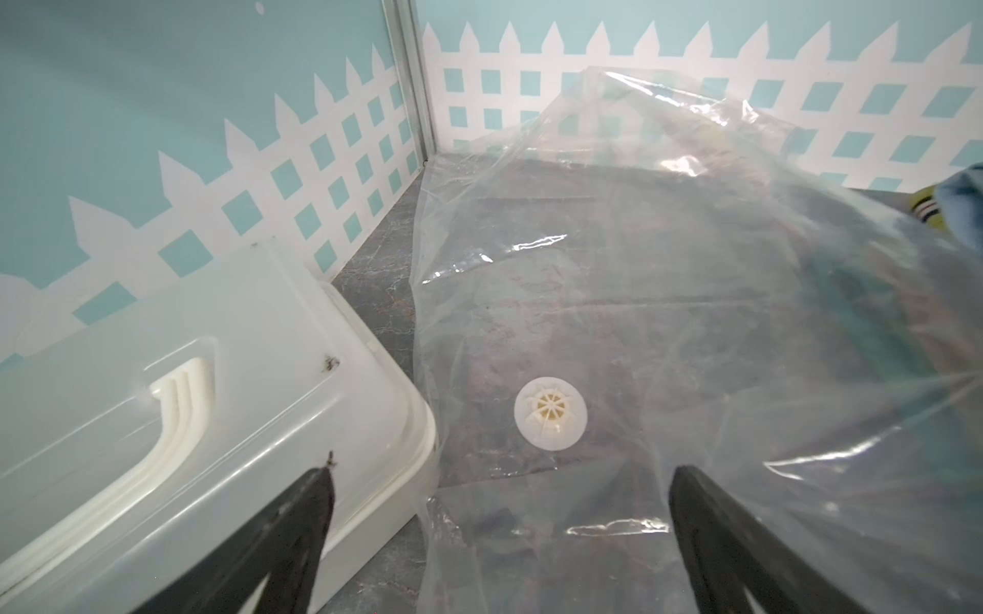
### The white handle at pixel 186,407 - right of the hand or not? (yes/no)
no

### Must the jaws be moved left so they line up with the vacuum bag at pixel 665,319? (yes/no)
no

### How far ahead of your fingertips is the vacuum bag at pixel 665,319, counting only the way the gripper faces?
212 millimeters

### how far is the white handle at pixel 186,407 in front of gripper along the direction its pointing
39 millimeters

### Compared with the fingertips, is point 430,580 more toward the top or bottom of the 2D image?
bottom

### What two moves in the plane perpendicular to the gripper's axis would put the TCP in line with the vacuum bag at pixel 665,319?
right by 157 millimeters; down by 71 millimeters

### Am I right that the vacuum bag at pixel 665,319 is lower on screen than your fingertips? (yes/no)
no

